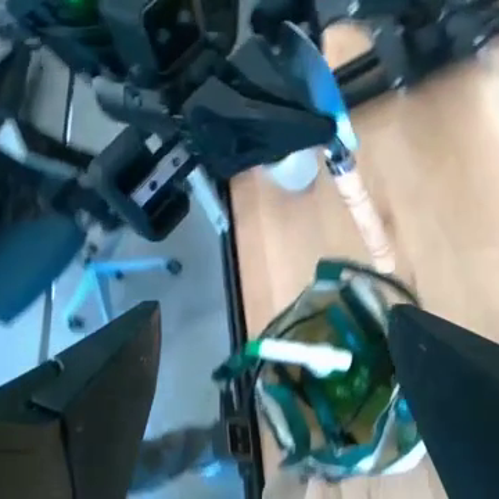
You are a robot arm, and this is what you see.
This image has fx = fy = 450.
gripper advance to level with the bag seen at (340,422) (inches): 8.7
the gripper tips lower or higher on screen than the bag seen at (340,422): higher
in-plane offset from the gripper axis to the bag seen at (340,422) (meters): right: 0.079, down: 0.230
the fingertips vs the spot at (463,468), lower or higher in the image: higher
